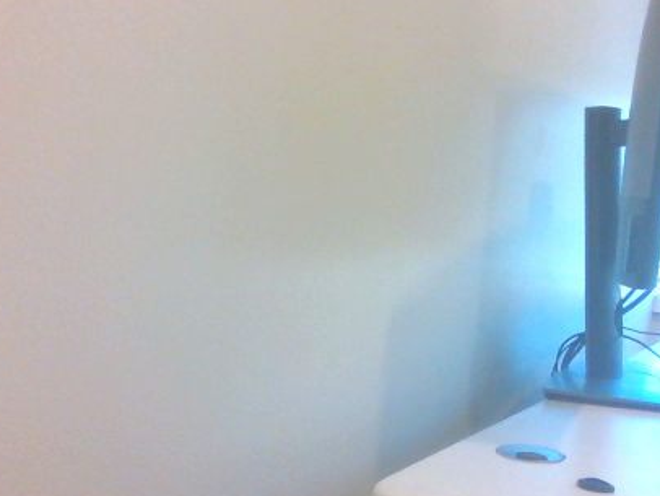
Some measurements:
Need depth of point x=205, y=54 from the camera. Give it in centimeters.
Depth: 70.3 cm.
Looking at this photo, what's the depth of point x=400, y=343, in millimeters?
Its depth is about 1051 mm.
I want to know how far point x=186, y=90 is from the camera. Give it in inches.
Its depth is about 27.0 in.
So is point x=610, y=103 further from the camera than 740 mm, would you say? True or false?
True
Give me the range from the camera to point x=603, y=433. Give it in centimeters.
Its depth is about 108.2 cm.
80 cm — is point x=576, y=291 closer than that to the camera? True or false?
False
